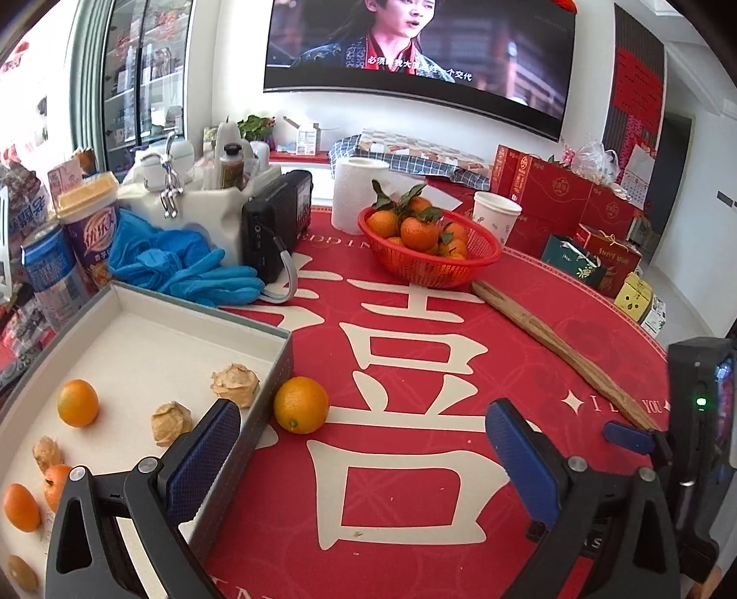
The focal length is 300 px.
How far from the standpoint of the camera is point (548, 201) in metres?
1.192

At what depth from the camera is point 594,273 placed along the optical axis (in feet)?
3.256

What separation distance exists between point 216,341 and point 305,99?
183.4 centimetres

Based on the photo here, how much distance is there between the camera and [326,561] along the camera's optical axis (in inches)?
4.18

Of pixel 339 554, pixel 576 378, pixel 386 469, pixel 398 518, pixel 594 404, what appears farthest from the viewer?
pixel 576 378

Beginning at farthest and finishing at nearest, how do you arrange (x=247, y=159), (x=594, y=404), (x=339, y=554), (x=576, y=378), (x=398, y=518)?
(x=247, y=159)
(x=576, y=378)
(x=594, y=404)
(x=398, y=518)
(x=339, y=554)

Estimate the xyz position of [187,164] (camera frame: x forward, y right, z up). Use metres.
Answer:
(0.233, -0.180, 0.139)

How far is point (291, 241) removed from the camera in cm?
32.6

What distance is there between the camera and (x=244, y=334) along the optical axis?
200 millimetres

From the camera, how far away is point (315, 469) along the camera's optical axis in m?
0.151

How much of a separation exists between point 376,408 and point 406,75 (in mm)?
1795

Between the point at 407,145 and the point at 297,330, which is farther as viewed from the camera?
the point at 407,145

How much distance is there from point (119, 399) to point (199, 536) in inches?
5.25

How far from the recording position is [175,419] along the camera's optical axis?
133 millimetres

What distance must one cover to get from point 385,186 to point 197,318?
0.939 ft

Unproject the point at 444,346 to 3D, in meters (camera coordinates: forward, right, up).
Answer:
(0.249, 0.067, -0.041)

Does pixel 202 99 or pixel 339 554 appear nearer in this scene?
pixel 339 554

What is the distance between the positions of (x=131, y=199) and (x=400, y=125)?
67.65 inches

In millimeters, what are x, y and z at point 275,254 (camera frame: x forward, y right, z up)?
(275, -90, 45)

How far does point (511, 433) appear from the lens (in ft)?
0.274

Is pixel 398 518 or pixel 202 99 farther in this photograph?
pixel 202 99

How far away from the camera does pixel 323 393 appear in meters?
0.169

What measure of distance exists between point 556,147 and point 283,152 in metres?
1.758
